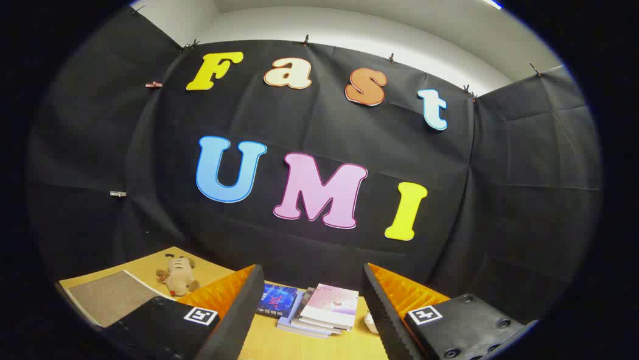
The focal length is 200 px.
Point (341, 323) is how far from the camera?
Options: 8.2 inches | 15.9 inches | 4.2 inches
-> 15.9 inches
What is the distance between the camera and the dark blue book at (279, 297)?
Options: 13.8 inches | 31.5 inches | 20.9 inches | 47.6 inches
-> 20.9 inches
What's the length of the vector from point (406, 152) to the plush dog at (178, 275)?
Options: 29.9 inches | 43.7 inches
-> 43.7 inches
